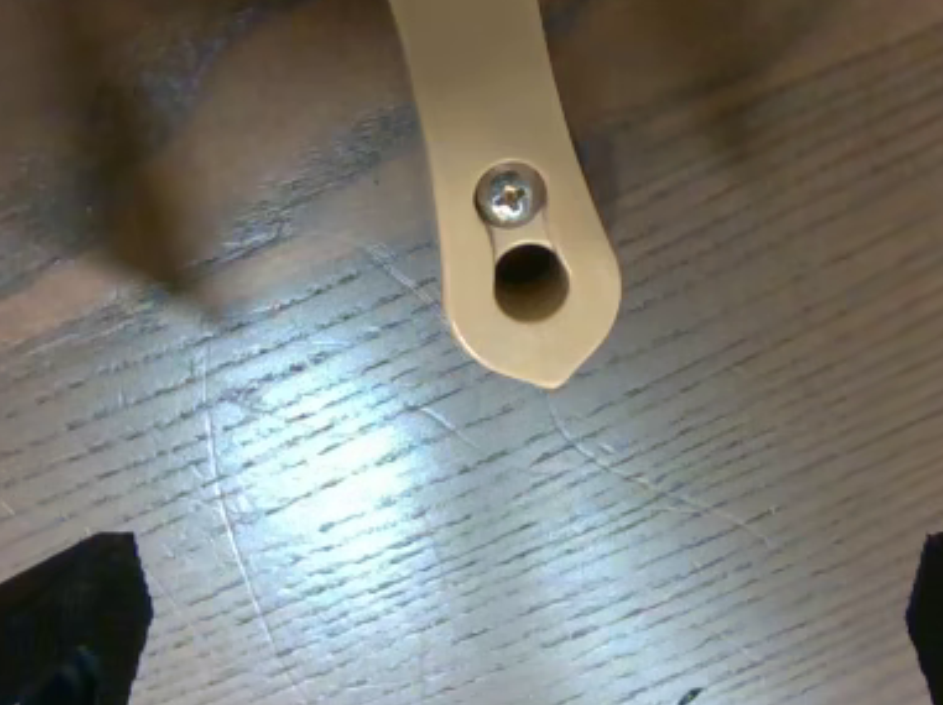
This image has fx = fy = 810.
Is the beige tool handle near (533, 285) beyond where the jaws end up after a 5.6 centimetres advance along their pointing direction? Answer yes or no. no
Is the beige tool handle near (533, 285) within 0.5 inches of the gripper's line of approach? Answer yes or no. no
